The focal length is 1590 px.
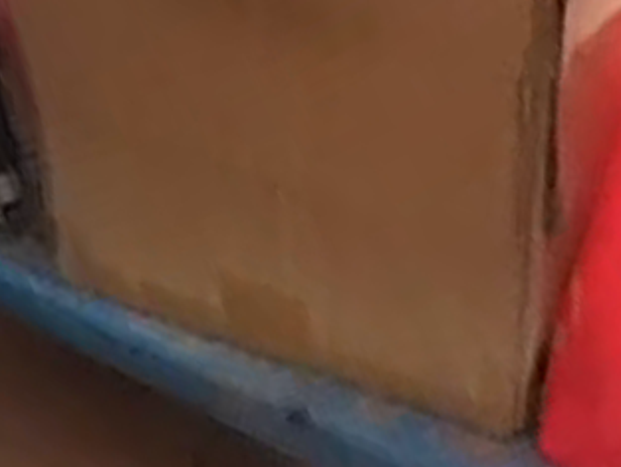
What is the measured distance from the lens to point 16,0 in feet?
3.595

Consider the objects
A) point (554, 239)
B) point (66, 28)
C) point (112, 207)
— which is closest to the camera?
point (554, 239)

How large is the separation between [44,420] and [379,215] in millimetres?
397

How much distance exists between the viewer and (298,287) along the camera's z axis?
1.104m

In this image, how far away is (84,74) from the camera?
1159 millimetres

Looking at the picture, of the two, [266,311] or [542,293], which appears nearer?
[542,293]

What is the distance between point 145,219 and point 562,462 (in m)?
0.412

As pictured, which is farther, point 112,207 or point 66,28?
point 112,207

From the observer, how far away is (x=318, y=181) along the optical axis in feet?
3.294

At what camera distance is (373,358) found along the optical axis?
3.697ft

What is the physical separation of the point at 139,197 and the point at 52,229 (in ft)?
0.258

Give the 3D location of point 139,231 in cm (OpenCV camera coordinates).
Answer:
(-13.4, -0.2, 125.5)

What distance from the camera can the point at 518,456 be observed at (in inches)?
40.45

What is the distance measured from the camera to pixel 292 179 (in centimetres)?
101.2

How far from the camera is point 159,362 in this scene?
118.6 cm

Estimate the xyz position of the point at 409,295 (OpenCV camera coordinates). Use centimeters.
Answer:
(6.7, 4.1, 107.7)

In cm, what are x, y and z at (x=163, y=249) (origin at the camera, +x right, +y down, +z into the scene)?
(-11.7, 1.3, 126.9)

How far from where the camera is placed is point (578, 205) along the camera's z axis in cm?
94.4

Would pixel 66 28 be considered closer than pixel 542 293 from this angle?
No

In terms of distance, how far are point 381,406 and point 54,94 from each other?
13.02 inches

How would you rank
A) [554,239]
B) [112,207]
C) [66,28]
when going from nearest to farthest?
[554,239] < [66,28] < [112,207]

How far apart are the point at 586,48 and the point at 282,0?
0.567ft
